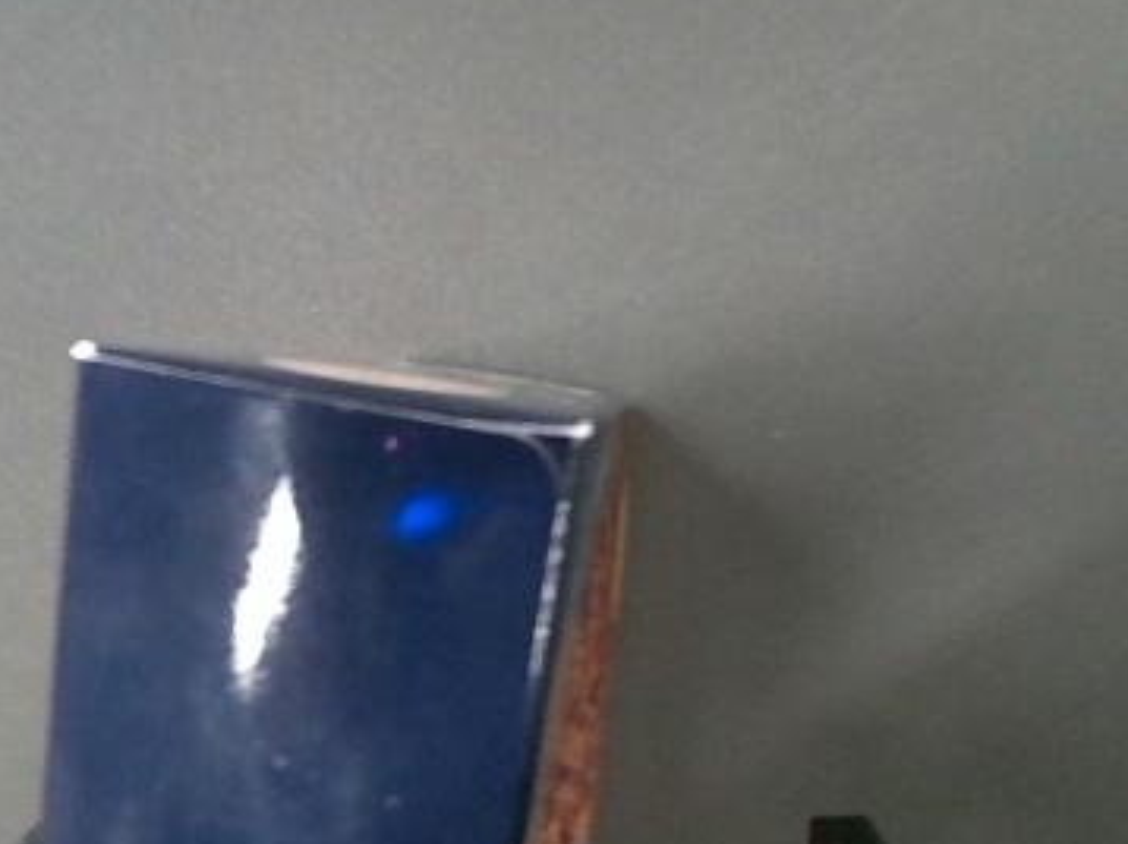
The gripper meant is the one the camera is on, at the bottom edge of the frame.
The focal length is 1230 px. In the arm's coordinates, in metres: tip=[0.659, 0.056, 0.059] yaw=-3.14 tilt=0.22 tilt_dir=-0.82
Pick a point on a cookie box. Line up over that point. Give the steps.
Cookie box: pixel (304, 763)
Where the gripper would land: (441, 820)
Gap right in the image ≈ 0.005 m (measured parallel to the ground, though from here the point appears left of the landing spot)
Gap up in the image ≈ 0.027 m
Image right, in the arm's axes = (cos(yaw), sin(yaw)) = (cos(-3.14), sin(-3.14)) = (-1.000, -0.002)
Image up, in the arm's axes = (-sin(yaw), cos(yaw)) = (0.002, -1.000)
Move = gap right · image right + gap up · image up = 0.005 · (-1.000, -0.002) + 0.027 · (0.002, -1.000) = (-0.005, -0.027) m
New position = tip + move = (0.659, 0.056) + (-0.005, -0.027) = (0.654, 0.029) m
Distance to move = √((-0.005)² + (-0.027)²) = 0.027 m
Lined up to begin with (within 0.02 m)? 0.027 ≥ 0.02, so no
